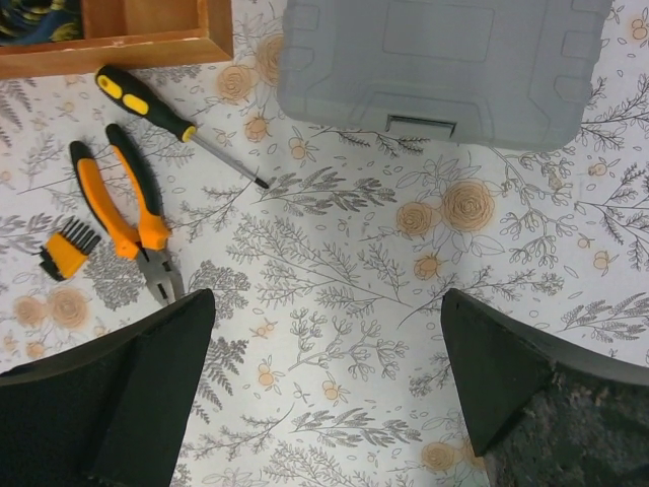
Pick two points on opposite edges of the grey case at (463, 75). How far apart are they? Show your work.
Physical size: about 19.1 cm
Edges: (281, 75), (591, 75)
Size in pixels = 591 - 281 = 310 px
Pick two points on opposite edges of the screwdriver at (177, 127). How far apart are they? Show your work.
Physical size: about 14.9 cm
Edges: (98, 71), (261, 187)
Size in pixels = sqrt((261 - 98)^2 + (187 - 71)^2) = 200 px
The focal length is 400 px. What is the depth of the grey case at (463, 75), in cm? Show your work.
Depth = focal length * physical size / size in pixels = 400 * 19.1 / 310 = 24.6 cm
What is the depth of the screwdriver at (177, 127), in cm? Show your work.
Depth = focal length * physical size / size in pixels = 400 * 14.9 / 200 = 29.8 cm
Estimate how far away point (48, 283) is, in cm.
35.7
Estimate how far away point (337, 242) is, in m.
0.318
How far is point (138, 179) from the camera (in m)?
0.313
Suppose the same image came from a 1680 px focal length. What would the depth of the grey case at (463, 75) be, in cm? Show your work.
Depth = focal length * physical size / size in pixels = 1680 * 19.1 / 310 = 103.5 cm
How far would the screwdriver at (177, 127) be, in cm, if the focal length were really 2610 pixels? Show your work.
Depth = focal length * physical size / size in pixels = 2610 * 14.9 / 200 = 194.4 cm
